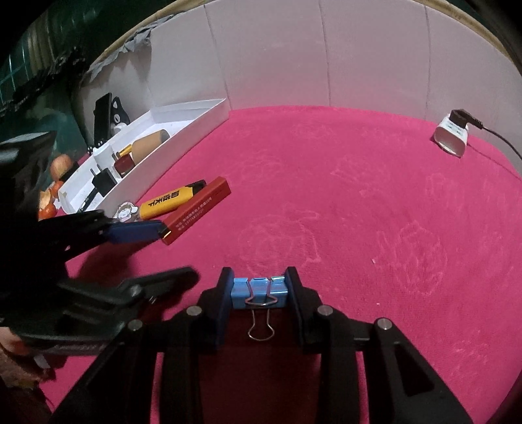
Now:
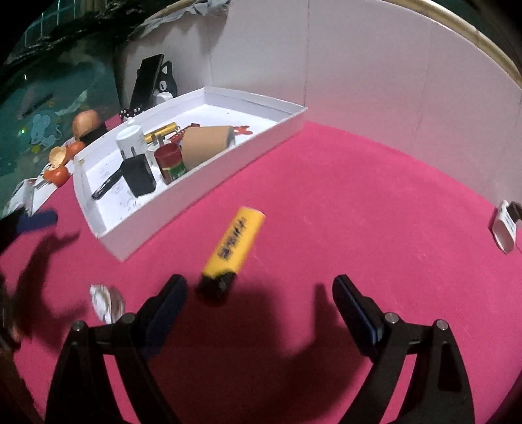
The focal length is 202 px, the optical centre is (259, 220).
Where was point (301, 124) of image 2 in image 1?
[227, 114]
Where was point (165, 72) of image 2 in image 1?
[115, 106]
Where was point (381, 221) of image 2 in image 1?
[295, 160]
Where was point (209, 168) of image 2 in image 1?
[150, 161]
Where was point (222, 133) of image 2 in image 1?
[156, 136]
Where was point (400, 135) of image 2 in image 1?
[318, 94]
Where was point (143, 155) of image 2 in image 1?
[107, 169]
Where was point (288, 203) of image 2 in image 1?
[213, 170]
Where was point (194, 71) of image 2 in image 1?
[139, 99]
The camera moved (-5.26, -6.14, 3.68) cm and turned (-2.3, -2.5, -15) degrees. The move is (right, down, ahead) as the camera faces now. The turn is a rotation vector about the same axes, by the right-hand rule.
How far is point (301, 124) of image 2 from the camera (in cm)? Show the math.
Match in image 1: (227, 114)
Lens distortion: too large to triangulate
Estimated depth ≈ 26.7 cm
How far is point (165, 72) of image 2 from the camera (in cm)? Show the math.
Match in image 1: (115, 106)
Lens distortion: too large to triangulate
Estimated depth ≈ 31.2 cm
